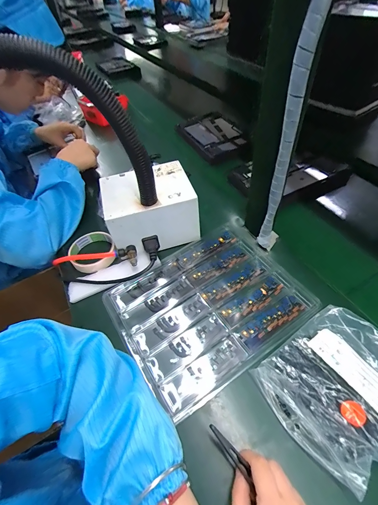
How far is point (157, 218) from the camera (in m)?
0.43
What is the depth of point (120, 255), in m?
0.43
